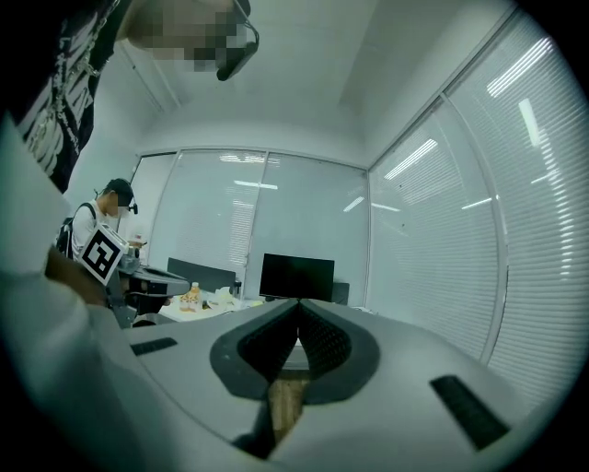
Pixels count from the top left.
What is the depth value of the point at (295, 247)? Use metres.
Approx. 1.37 m.
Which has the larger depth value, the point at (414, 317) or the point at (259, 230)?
The point at (259, 230).
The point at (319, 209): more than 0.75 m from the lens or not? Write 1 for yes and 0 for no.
1
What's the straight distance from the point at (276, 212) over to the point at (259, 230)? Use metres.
Approx. 0.25 m.
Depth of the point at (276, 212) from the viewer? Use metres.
Approx. 1.41 m.
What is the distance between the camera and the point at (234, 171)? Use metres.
Approx. 1.45 m.
